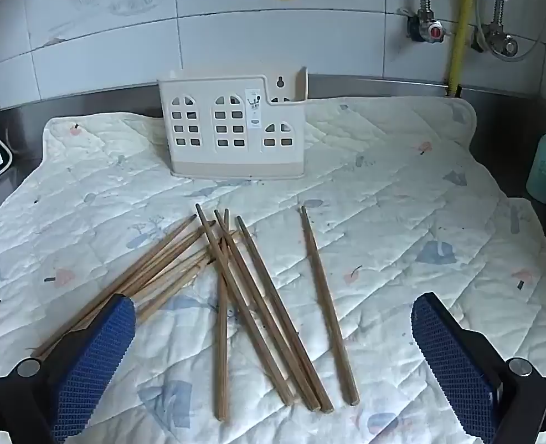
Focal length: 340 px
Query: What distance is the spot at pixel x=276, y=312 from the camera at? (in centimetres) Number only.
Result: 27.5
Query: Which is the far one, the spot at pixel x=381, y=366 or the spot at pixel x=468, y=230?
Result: spot at pixel x=468, y=230
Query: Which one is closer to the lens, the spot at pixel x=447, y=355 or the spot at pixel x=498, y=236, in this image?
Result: spot at pixel x=447, y=355
